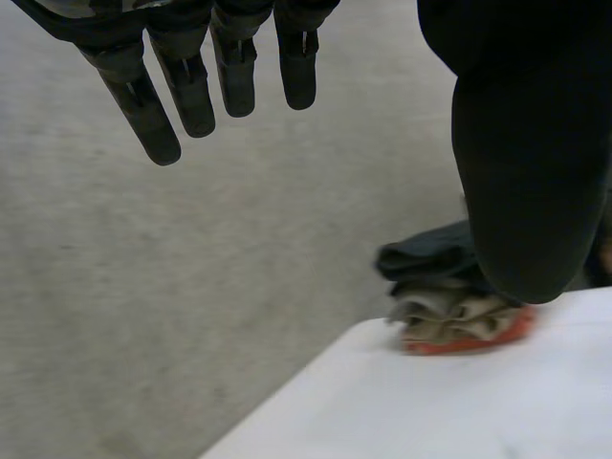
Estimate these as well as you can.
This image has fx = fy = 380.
> What's the distance between point (x=178, y=163) and point (x=417, y=220)? (in metres) Answer in a sentence.
That's roughly 0.906 m.
> What's the camera's distance to point (x=383, y=143)? (in metres) Tell me briefly.
1.358 m or so.
> is the camera less than 0.42 m away from point (x=199, y=143)
No.
> What's the distance to point (x=318, y=334) from the camera position? (in metres) Tell me briefly.
About 0.921 m from the camera.
> What is the distance between the camera and point (x=224, y=225)? (in metres) Tell me briefly.
Depth: 0.820 m.
> For the log: distance between point (x=350, y=224) and point (x=383, y=143)? (in metres) Tell me briefly.
approx 0.413 m
> Can you tell how far point (x=417, y=220) is from the camera? (in metres) Tell me briefly.
Looks like 1.380 m.
